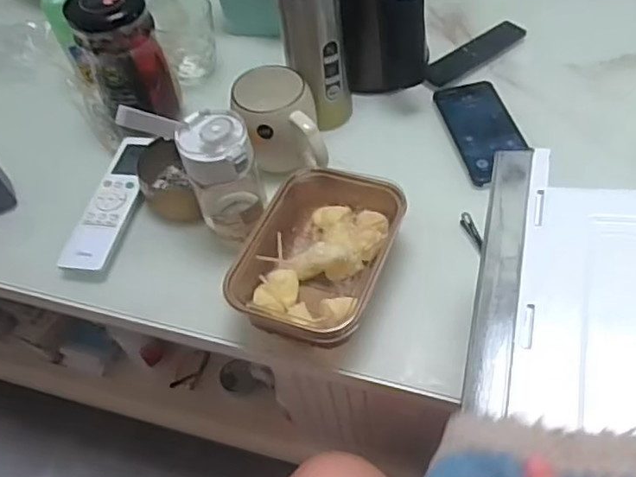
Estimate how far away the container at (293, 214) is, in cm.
58.0
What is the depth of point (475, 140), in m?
0.704
